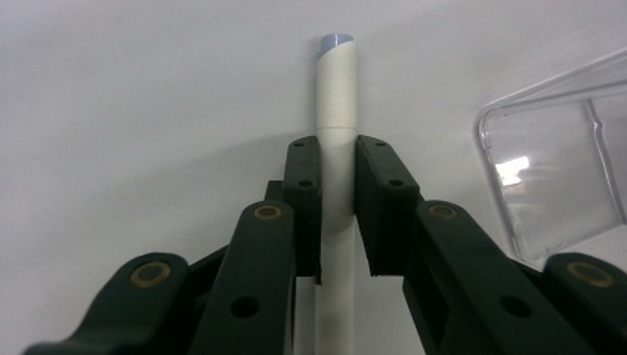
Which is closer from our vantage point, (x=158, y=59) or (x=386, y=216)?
(x=386, y=216)

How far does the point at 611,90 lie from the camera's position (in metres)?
0.117

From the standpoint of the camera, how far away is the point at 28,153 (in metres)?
0.103

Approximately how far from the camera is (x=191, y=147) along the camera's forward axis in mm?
107

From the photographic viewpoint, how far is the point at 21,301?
0.107m

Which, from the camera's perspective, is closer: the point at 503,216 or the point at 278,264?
the point at 278,264

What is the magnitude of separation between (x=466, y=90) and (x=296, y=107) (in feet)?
0.197

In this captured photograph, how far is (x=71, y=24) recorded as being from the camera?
0.100 metres

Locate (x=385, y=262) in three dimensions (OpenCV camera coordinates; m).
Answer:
(0.019, 0.022, 0.084)

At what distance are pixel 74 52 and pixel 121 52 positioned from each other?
0.014 m

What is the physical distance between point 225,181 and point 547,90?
0.119m

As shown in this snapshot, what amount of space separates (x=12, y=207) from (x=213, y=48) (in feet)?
0.274

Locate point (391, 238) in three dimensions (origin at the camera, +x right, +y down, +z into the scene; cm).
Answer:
(2.0, 1.5, 8.1)

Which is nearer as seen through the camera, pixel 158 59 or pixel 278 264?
pixel 278 264

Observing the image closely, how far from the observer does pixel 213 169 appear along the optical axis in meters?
0.108

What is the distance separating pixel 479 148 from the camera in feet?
0.376

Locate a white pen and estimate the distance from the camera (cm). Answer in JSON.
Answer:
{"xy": [334, 148], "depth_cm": 9.7}

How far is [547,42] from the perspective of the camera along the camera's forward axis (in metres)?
0.113
